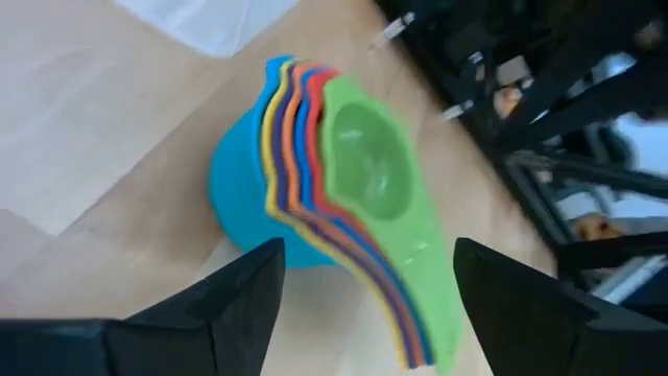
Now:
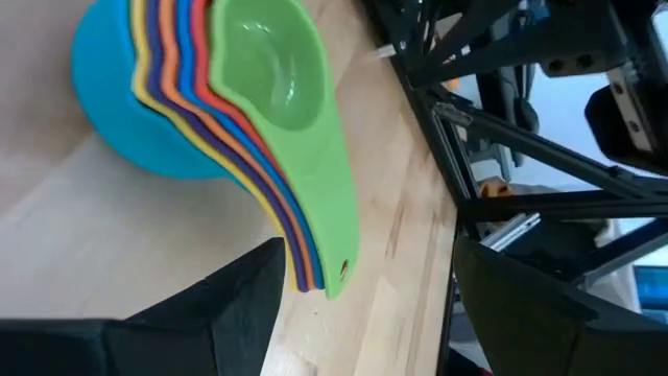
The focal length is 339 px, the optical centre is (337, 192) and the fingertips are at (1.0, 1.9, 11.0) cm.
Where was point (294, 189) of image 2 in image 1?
[397, 270]
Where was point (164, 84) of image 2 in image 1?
[290, 201]
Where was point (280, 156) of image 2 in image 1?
[384, 245]
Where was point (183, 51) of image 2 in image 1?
[302, 171]
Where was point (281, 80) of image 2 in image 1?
[374, 176]
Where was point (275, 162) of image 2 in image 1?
[379, 251]
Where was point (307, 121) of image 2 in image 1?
[402, 208]
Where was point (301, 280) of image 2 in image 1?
[409, 357]
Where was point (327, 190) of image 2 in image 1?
[428, 268]
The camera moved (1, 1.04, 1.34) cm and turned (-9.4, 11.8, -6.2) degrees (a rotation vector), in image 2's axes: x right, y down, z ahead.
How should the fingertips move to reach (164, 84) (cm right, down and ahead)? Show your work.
In image 1: (290, 201)
Lens distortion: small
Without the rotation = (290, 201) rotated by (9.4, -11.8, 6.2) degrees = (217, 135)
Parallax in x = 217 - 164 = 53 px
Pixels from centre = 217 - 337 = -120 px
Depth = (focal length * move right - pixels from centre * move ahead) / parallax = (339 * 1 - (-120) * 1.34) / 53 = (339 - (-160.8)) / 53 = 499.8 / 53 = 9.4 cm
Right of the camera = (x - centre x) * depth / focal length = (164 - 337) * 9.4 / 339 = -4.8 cm
Down from the camera = (y - centre y) * depth / focal length = (84 - 192) * 9.4 / 339 = -3.0 cm
From the fingertips = (right, down, depth) - fingertips = (-4.8, -3.0, 9.4) - (1.0, 1.9, 11.0) = (-5.8, -4.9, -1.6) cm
Between the fingers? no
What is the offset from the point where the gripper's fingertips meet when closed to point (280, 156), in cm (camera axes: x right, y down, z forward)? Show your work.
In image 1: (384, 245)
Lens distortion: small
Without the rotation = (384, 245) rotated by (9.4, -11.8, 6.2) degrees = (311, 190)
Parallax in y = 190 - 156 = 34 px
Pixels from centre = 190 - 192 = -2 px
Depth = (focal length * move down - pixels from centre * move ahead) / parallax = (339 * 1.04 - (-2) * 1.34) / 34 = (352.56 - (-2.68)) / 34 = 355.24 / 34 = 10.4 cm
Right of the camera = (x - centre x) * depth / focal length = (280 - 337) * 10.4 / 339 = -1.7 cm
Down from the camera = (y - centre y) * depth / focal length = (156 - 192) * 10.4 / 339 = -1.1 cm
From the fingertips = (right, down, depth) - fingertips = (-1.7, -1.1, 10.4) - (1.0, 1.9, 11.0) = (-2.7, -3.0, -0.6) cm
Between the fingers? no
